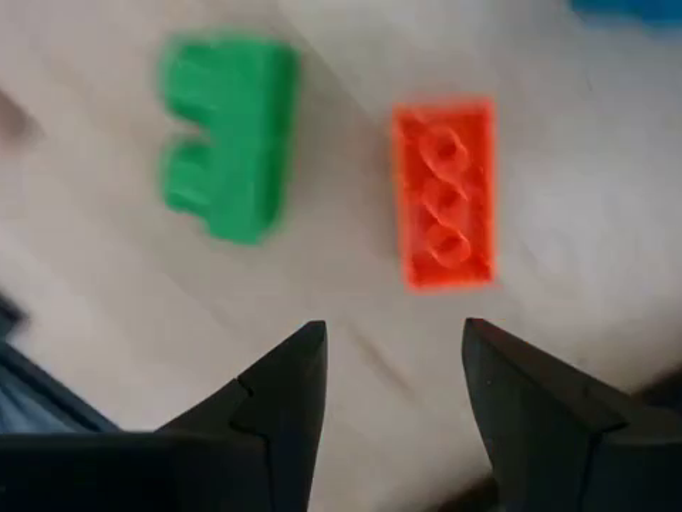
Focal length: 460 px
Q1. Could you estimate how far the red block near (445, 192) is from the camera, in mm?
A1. Approximately 155 mm.

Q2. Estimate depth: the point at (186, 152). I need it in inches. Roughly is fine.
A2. Approximately 6 in.

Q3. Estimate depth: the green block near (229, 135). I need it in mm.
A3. Approximately 140 mm.

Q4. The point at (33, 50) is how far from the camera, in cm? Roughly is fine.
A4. Approximately 16 cm.

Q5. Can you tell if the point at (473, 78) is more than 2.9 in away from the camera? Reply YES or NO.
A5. YES.

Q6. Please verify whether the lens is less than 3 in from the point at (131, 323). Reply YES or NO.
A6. NO.

